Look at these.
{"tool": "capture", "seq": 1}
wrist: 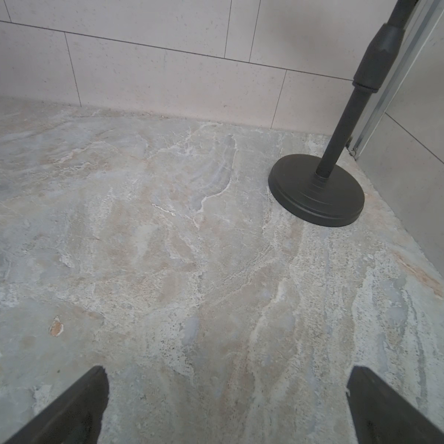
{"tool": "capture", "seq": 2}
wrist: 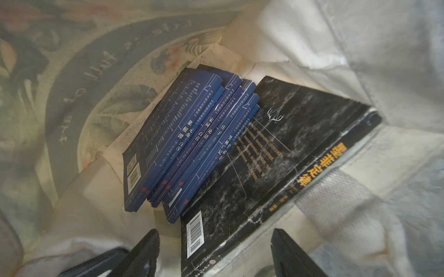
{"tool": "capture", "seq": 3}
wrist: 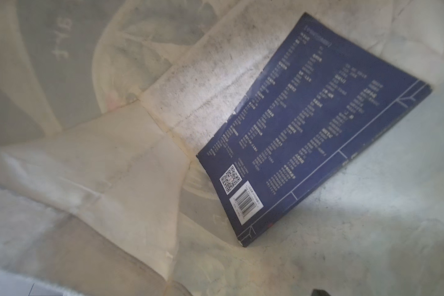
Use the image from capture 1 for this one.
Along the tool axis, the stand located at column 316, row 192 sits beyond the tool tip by 20 cm.
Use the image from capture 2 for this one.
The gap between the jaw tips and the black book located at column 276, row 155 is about 8 cm.
